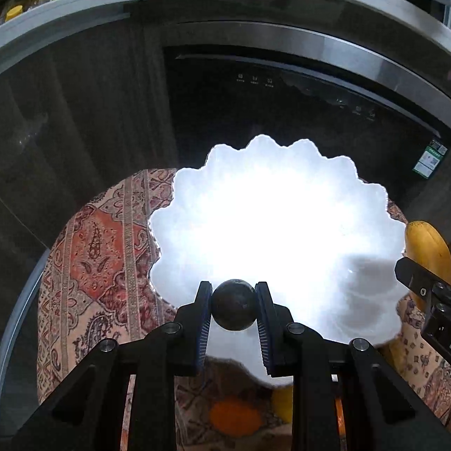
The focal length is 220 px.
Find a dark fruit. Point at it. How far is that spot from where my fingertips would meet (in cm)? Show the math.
Where the fingertips would meet: pixel (232, 290), depth ≈ 13.1 cm
Dark fruit: pixel (234, 304), depth ≈ 10.6 cm
Forward = object depth - fingertip depth = 10.6 - 13.1 = -2.5 cm
Right of the fingertips ≈ 0.1 cm
Down from the fingertips ≈ 0.2 cm
Distance = √(forward² + right² + down²) = √((-2.5)² + 0.1² + 0.2²) = 2.5 cm
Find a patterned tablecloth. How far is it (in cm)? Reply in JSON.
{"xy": [102, 261], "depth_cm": 24.3}
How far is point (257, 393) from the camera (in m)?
0.174
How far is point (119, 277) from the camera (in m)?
0.234
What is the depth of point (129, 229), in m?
0.271
